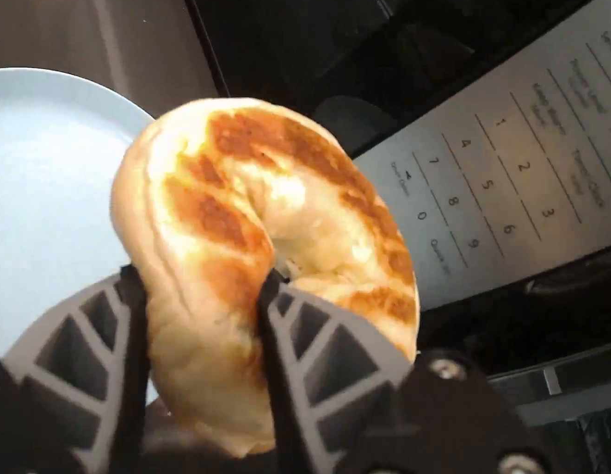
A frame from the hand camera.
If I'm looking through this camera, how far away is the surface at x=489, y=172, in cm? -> 20
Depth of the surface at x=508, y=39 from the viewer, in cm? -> 19
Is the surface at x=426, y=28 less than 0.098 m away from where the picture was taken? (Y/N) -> N
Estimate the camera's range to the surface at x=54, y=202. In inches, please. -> 8
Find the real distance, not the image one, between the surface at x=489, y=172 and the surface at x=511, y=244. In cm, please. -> 3
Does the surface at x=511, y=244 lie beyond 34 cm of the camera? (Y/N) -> N
